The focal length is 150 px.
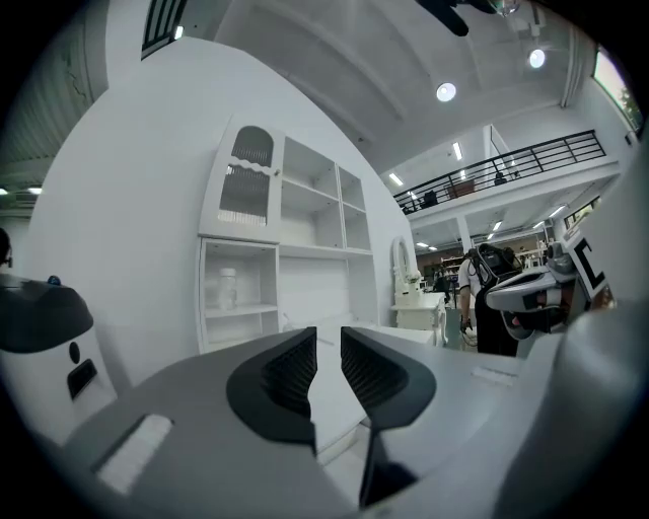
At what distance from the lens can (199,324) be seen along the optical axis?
35.8cm

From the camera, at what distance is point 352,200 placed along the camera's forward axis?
1.149 meters

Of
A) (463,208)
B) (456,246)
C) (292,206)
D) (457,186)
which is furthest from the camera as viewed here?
(456,246)

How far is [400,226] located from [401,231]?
0.275 ft

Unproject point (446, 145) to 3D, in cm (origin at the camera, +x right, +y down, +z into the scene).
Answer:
(373.5, -345.1, 337.8)

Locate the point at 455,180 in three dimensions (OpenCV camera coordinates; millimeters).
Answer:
(3483, -2033, 3136)

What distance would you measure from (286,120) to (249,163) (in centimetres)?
92.1

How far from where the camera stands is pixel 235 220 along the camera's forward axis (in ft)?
1.557

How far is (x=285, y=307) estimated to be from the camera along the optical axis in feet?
2.617

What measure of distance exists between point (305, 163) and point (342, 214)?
0.429 m

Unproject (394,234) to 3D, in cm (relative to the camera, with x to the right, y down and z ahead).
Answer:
(90.6, -28.6, 190.9)

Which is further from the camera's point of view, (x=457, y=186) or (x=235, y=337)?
(x=457, y=186)

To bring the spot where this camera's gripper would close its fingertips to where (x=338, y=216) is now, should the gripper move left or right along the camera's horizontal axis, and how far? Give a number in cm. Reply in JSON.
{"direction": "right", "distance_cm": 6.1}

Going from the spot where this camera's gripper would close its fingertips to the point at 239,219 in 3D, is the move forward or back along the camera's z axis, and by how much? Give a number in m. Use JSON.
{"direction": "forward", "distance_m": 0.375}

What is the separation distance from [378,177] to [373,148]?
3.602 meters

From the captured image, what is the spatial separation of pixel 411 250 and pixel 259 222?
7.429 feet

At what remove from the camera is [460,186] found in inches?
119.28

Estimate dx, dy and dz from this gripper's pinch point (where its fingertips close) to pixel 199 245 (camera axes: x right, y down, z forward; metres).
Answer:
(-0.406, -0.086, 0.288)

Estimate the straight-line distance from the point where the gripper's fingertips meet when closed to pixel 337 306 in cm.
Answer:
98.3

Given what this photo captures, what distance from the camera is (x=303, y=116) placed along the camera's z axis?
3.851ft

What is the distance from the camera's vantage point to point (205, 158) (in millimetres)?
606

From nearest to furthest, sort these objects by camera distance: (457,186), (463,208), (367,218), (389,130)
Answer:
(367,218) → (463,208) → (457,186) → (389,130)

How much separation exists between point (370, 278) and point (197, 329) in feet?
3.158

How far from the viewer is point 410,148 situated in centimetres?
374.9

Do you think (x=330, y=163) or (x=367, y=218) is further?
(x=367, y=218)

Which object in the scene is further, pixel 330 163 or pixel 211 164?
pixel 330 163

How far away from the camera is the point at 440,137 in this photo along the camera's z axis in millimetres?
3123
